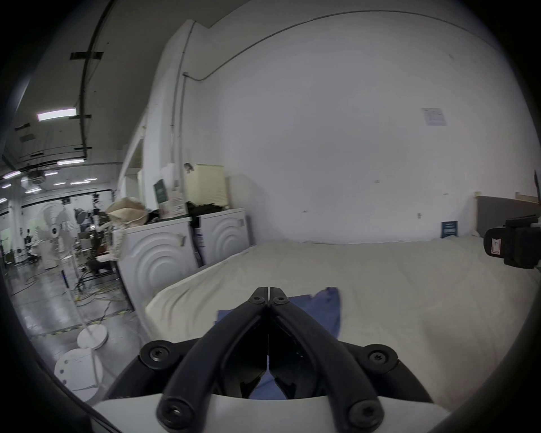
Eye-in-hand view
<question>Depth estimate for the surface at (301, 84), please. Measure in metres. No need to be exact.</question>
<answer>1.19 m.</answer>
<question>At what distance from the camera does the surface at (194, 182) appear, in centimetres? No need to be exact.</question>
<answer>146 cm.</answer>
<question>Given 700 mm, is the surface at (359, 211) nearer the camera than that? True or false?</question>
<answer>False.</answer>
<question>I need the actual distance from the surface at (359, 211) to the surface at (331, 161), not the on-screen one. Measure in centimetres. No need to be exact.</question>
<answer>46 cm.</answer>
